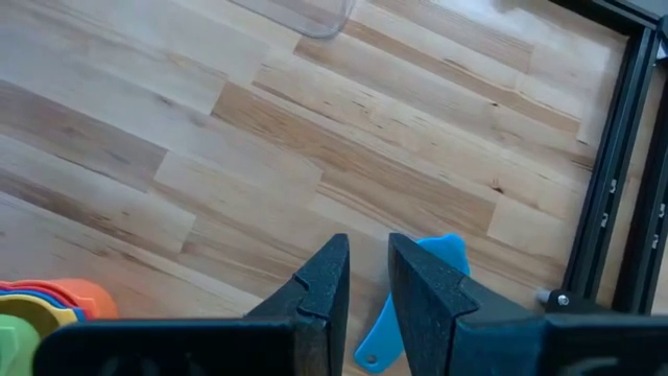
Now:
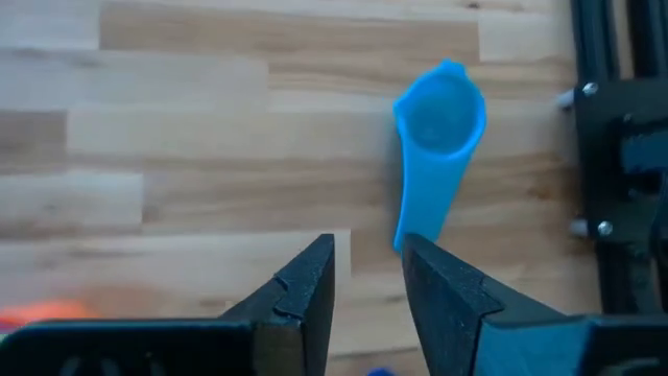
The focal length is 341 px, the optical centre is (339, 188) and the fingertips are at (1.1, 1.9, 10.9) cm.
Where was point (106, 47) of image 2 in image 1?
[215, 116]
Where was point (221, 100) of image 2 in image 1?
[276, 186]
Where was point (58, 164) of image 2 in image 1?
[143, 184]
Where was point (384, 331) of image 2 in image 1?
out of view
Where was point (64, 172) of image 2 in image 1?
[144, 191]
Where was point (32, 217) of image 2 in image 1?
[109, 215]
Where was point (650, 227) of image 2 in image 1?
out of view
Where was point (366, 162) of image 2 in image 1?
[363, 278]
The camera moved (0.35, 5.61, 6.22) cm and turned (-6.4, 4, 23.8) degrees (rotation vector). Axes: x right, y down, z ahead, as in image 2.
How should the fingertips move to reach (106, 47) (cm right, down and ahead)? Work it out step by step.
Same point in image 1: (215, 116)
Lens distortion: small
Without the rotation = (215, 116) rotated by (6.4, -4, -23.8) degrees = (157, 138)
Disparity in y = 138 - 47 = 91 px
Pixels from centre = 138 - 188 = -50 px
Depth = (focal length · move down - pixels from centre · move ahead) / disparity = (341 · 5.61 - (-50) · 6.22) / 91 = (1913.01 - (-311)) / 91 = 2224.01 / 91 = 24.4 cm
Right of the camera ≈ -16.9 cm
Down from the camera ≈ -10.3 cm
From the fingertips = (right, down, depth) - fingertips = (-16.9, -10.3, 24.4) - (1.1, 1.9, 10.9) = (-18.0, -12.2, 13.5) cm
If I closed now, would that point be between the fingertips? no
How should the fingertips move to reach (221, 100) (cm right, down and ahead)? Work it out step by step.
Same point in image 1: (276, 186)
Lens distortion: small
Without the rotation = (276, 186) rotated by (6.4, -4, -23.8) degrees = (248, 180)
Disparity in y = 180 - 100 = 80 px
Pixels from centre = 180 - 188 = -8 px
Depth = (focal length · move down - pixels from centre · move ahead) / disparity = (341 · 5.61 - (-8) · 6.22) / 80 = (1913.01 - (-49.76)) / 80 = 1962.77 / 80 = 24.5 cm
Right of the camera = (x - centre x) · depth / focal length = (221 - 339) · 24.5 / 341 = -8.5 cm
Down from the camera = (y - centre y) · depth / focal length = (100 - 188) · 24.5 / 341 = -6.3 cm
From the fingertips = (right, down, depth) - fingertips = (-8.5, -6.3, 24.5) - (1.1, 1.9, 10.9) = (-9.6, -8.2, 13.6) cm
If I closed now, would that point be between the fingertips? no
